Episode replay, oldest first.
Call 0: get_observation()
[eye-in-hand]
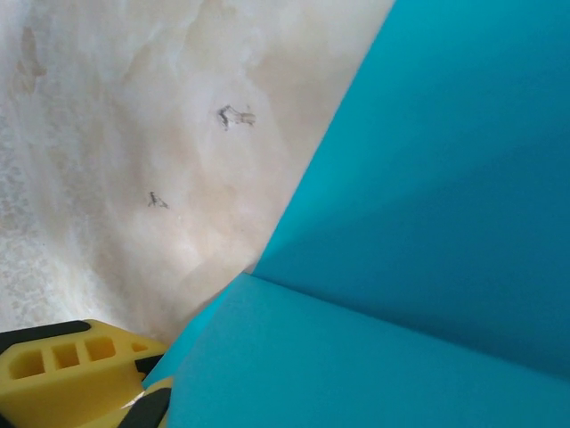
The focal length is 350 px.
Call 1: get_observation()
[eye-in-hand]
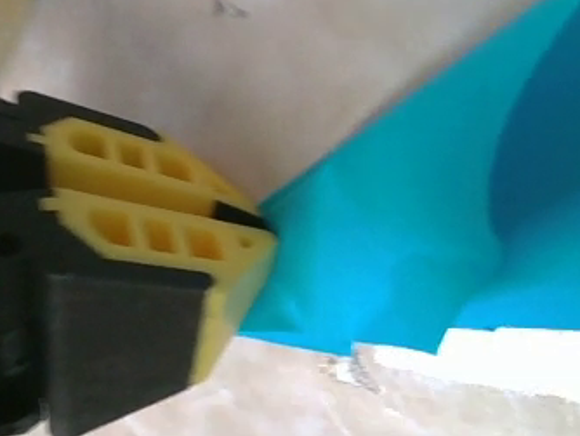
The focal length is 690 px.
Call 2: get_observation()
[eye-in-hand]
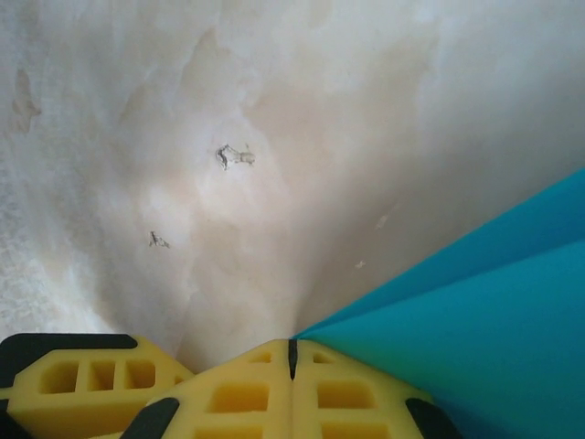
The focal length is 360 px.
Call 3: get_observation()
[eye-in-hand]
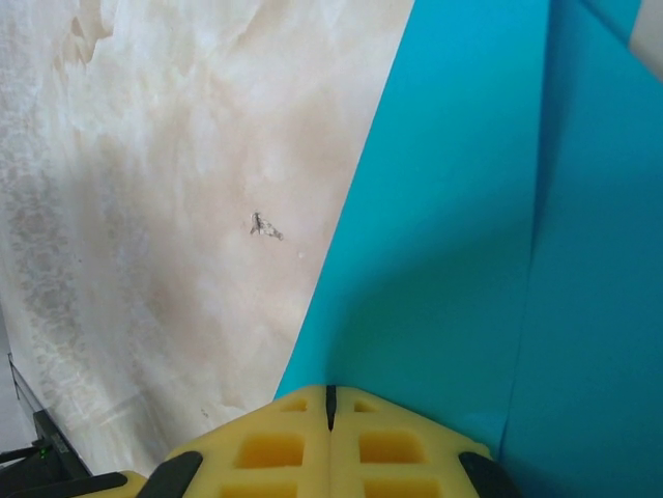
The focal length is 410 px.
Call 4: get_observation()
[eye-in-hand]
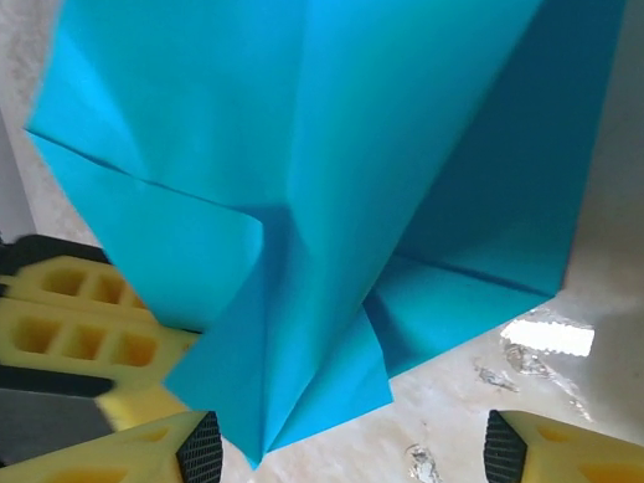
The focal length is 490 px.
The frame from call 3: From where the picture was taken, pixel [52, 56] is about 20.1 centimetres away.
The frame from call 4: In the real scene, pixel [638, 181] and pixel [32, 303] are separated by 14.1 centimetres, point to point.
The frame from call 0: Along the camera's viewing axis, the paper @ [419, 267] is 6.8 centimetres out.
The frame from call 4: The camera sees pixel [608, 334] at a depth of 8.9 centimetres.
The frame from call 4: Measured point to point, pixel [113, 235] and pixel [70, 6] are 4.7 centimetres apart.
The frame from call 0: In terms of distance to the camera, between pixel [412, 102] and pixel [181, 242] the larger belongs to pixel [181, 242].
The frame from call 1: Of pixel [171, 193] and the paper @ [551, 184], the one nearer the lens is the paper @ [551, 184].
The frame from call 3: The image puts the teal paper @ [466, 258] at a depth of 6.9 centimetres.
